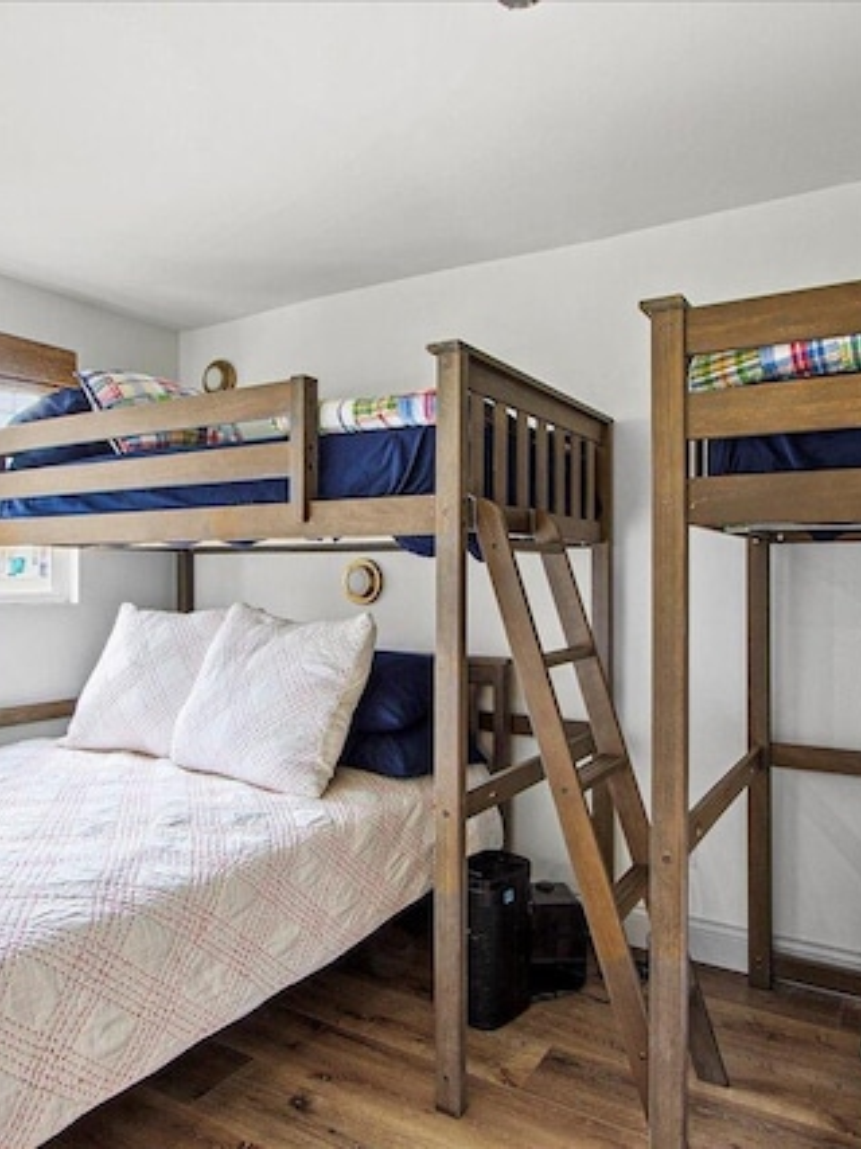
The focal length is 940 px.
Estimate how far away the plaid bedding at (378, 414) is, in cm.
240.8
